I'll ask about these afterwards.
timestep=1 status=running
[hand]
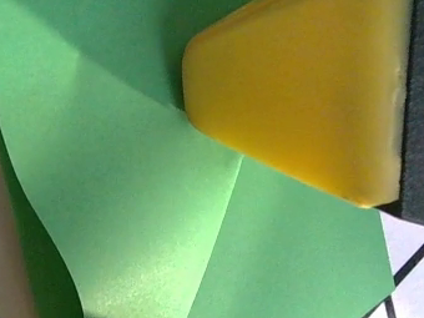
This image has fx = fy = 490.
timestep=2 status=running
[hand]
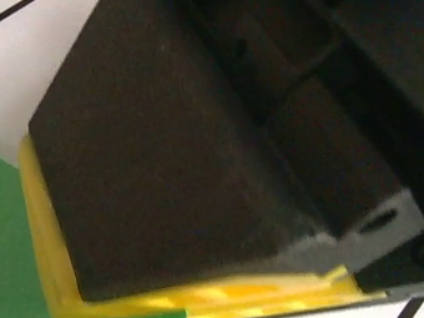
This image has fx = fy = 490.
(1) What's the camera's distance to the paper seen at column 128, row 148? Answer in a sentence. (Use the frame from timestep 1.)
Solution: The distance from the camera to the paper seen at column 128, row 148 is 8.7 centimetres.
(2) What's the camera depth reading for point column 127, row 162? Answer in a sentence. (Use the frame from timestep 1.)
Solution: The camera is separated from point column 127, row 162 by 8.7 centimetres.
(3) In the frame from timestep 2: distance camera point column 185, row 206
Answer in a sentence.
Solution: Looking through the camera, point column 185, row 206 is about 6.6 centimetres away.
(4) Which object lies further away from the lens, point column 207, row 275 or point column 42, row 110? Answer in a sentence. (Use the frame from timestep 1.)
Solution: Of the pair point column 207, row 275 and point column 42, row 110, the one farther out is point column 207, row 275.
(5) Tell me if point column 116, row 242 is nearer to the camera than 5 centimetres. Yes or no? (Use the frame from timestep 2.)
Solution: no
